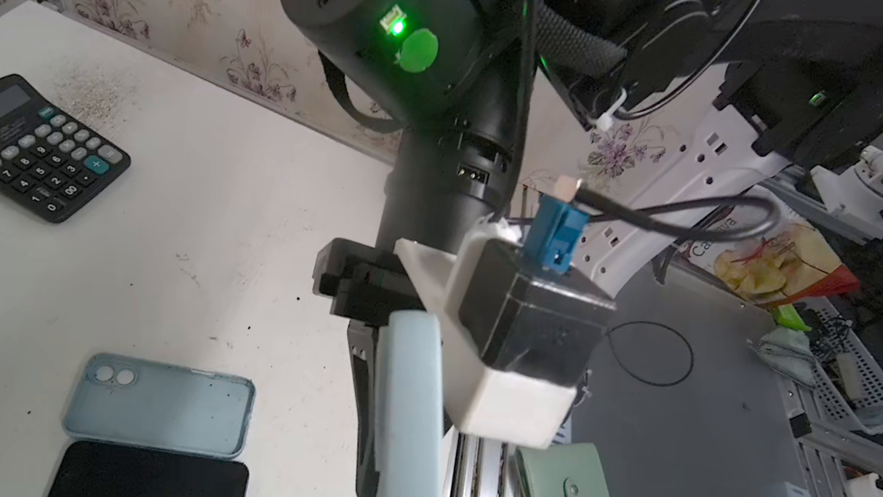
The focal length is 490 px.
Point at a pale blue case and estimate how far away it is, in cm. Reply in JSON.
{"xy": [180, 411], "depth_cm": 45.7}
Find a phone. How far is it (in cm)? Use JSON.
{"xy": [126, 492], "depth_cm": 40.4}
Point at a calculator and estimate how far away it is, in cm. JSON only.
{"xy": [14, 141], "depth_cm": 52.0}
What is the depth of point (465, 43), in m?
0.18
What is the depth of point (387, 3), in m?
0.15
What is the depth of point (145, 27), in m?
0.75
